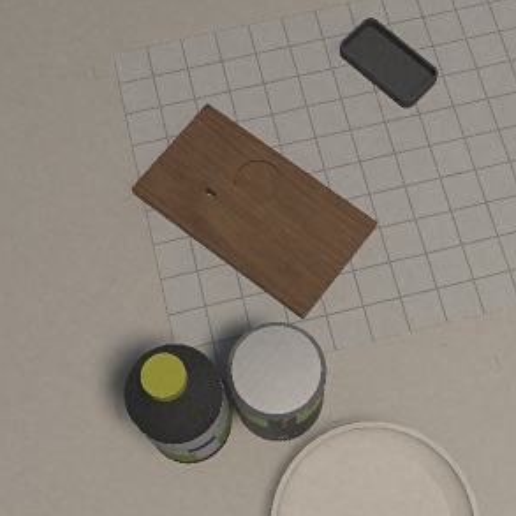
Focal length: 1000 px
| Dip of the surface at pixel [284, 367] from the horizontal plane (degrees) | 0° |
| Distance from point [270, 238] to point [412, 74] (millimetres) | 215mm |
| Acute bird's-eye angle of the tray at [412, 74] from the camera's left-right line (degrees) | 45° |
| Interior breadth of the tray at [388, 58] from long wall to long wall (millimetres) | 42mm |
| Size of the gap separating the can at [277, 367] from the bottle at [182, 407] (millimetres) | 4mm |
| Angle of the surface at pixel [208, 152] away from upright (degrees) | 90° |
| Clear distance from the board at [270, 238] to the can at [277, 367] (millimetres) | 33mm |
